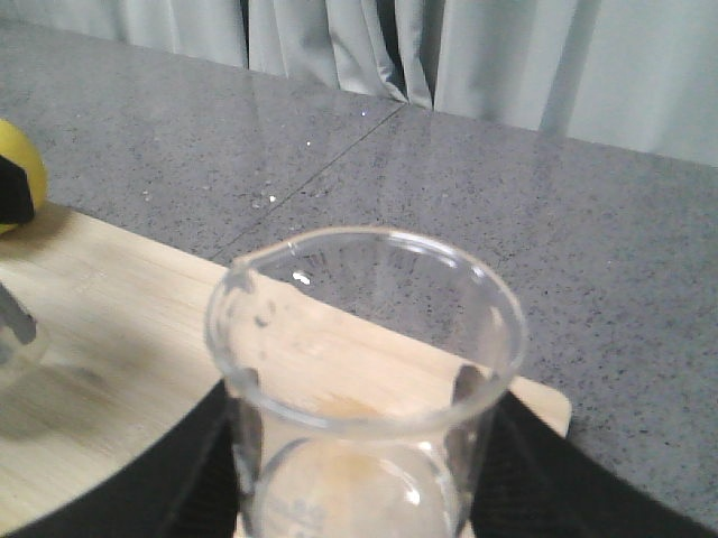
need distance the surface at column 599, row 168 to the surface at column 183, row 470 Somewhere around 44.8 centimetres.
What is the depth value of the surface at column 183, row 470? I'd estimate 7.7 centimetres.
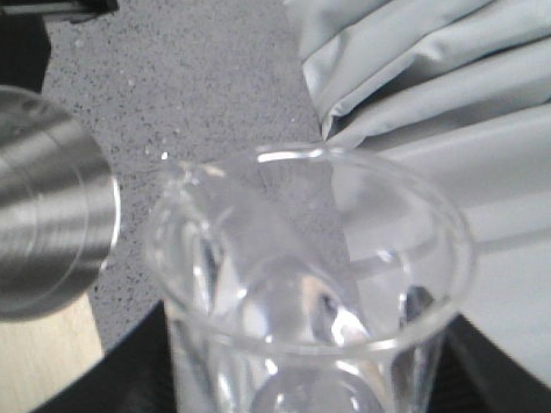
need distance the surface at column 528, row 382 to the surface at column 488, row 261 Somewhere around 49.6 centimetres.
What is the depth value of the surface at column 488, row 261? I'd estimate 54.5 centimetres.
